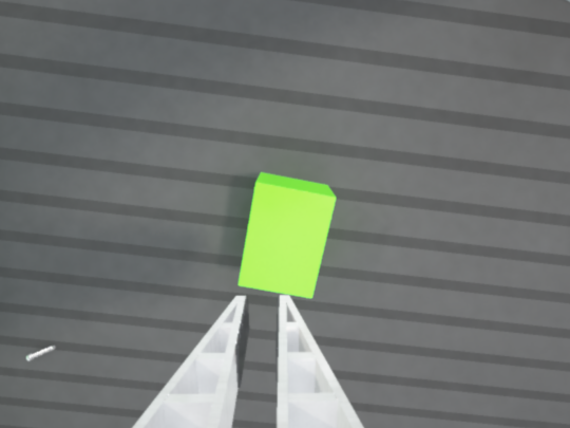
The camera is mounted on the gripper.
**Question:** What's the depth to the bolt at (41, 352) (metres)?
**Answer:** I'd say 0.320 m.

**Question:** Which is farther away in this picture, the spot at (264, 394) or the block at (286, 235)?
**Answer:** It would be the spot at (264, 394).

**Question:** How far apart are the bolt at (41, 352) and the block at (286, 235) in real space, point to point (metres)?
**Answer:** That's roughly 0.276 m.

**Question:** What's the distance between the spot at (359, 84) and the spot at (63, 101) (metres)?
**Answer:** Around 0.237 m.

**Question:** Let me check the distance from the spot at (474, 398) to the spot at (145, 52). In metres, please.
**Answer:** They're about 0.444 m apart.

